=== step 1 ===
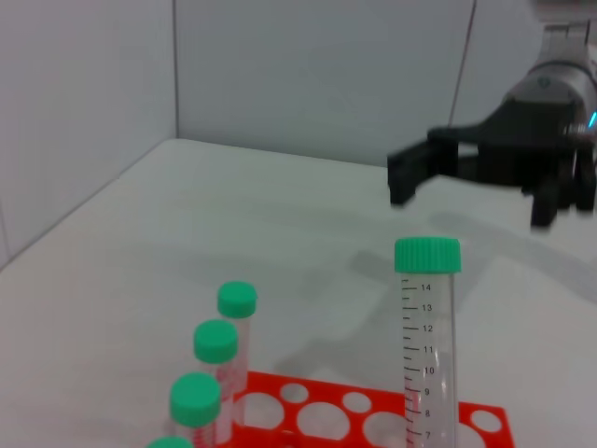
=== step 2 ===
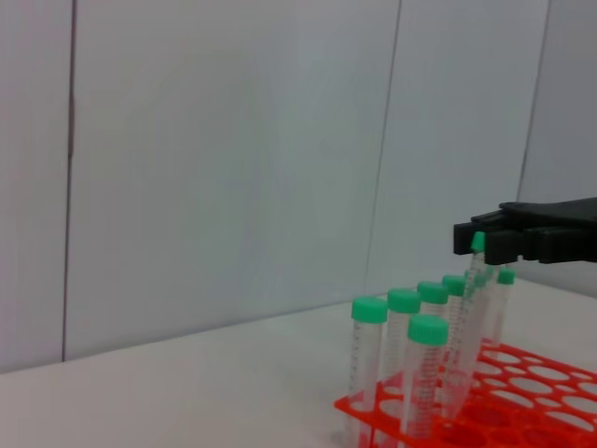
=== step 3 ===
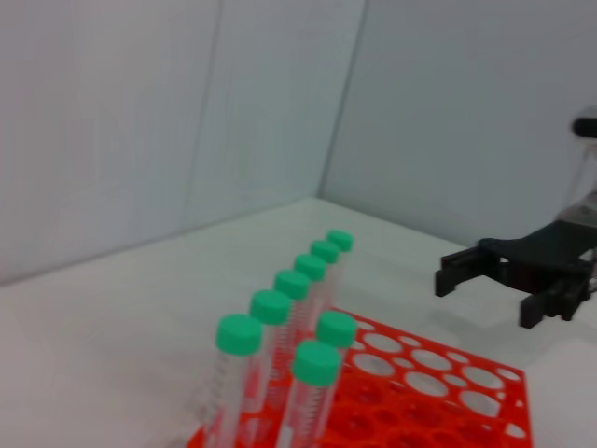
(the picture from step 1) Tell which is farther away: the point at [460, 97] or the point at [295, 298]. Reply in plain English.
I think the point at [460, 97].
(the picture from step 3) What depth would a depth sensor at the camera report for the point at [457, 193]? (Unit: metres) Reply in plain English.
That's 0.900 m.
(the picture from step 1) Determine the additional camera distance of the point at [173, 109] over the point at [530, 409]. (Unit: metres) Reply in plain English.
Around 0.392 m deeper.
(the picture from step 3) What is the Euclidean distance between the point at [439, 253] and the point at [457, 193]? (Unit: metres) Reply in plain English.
Around 0.116 m.
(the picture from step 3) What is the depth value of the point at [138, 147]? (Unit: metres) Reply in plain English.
Looks like 0.559 m.
